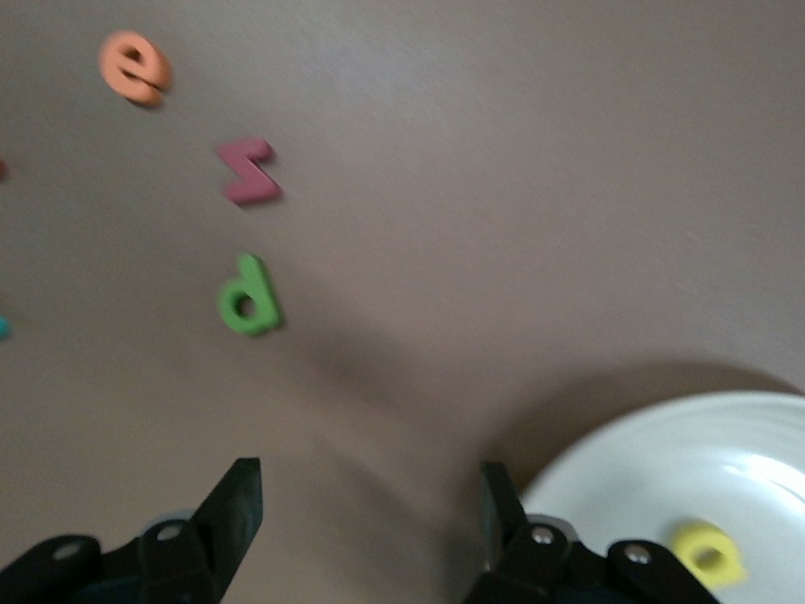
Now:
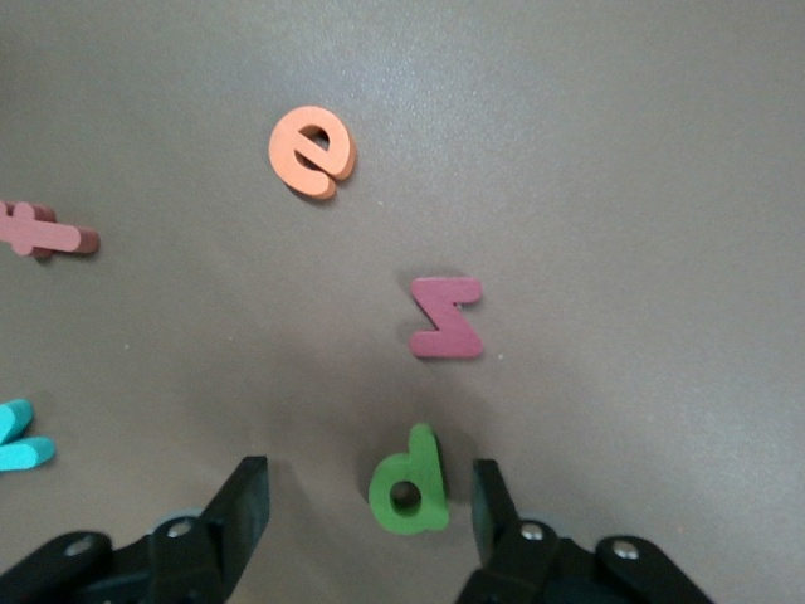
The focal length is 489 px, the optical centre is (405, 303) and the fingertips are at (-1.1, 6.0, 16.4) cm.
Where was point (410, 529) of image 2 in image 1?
[252, 327]
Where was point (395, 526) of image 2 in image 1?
[241, 327]
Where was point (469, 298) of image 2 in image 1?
[260, 153]
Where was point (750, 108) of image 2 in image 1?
out of view
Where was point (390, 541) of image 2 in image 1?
[240, 338]
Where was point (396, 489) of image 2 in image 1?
[237, 301]
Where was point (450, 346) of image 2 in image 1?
[254, 191]
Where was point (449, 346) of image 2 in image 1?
[253, 191]
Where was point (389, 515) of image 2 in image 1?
[235, 320]
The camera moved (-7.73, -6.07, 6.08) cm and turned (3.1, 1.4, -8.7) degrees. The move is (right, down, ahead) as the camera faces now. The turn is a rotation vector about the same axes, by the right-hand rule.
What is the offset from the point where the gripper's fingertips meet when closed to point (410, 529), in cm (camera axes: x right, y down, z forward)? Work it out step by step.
In image 1: (252, 327)
Lens distortion: small
Without the rotation = (252, 327) rotated by (-3.1, -1.4, 8.7) degrees = (234, 329)
Shift in y = 329 - 529 = -200 px
Pixels from centre = 329 - 303 = 26 px
Depth = (focal length * move down - pixels from centre * move ahead) / shift = (489 * (-6.07) - 26 * 6.08) / (-200) = (-2968.23 - 158.08) / (-200) = -3126.31 / (-200) = 15.6 cm
Right of the camera = (x - centre x) * depth / focal length = (410 - 405) * 15.6 / 489 = 0.2 cm
Down from the camera = (y - centre y) * depth / focal length = (529 - 303) * 15.6 / 489 = 7.2 cm
From the fingertips = (right, down, depth) - fingertips = (0.2, 7.2, 15.6) - (-1.1, 6.0, 16.4) = (1.3, 1.2, -0.8) cm
Would closing now pinch that exact spot? maybe
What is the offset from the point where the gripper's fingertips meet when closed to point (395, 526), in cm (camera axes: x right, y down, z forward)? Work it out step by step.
In image 1: (241, 327)
Lens distortion: small
Without the rotation = (241, 327) rotated by (-3.1, -1.4, 8.7) degrees = (223, 328)
Shift in y = 328 - 526 = -198 px
Pixels from centre = 328 - 303 = 25 px
Depth = (focal length * move down - pixels from centre * move ahead) / shift = (489 * (-6.07) - 25 * 6.08) / (-198) = (-2968.23 - 152) / (-198) = -3120.23 / (-198) = 15.8 cm
Right of the camera = (x - centre x) * depth / focal length = (395 - 405) * 15.8 / 489 = -0.3 cm
Down from the camera = (y - centre y) * depth / focal length = (526 - 303) * 15.8 / 489 = 7.2 cm
From the fingertips = (right, down, depth) - fingertips = (-0.3, 7.2, 15.8) - (-1.1, 6.0, 16.4) = (0.8, 1.2, -0.6) cm
Would closing now pinch that exact spot? maybe
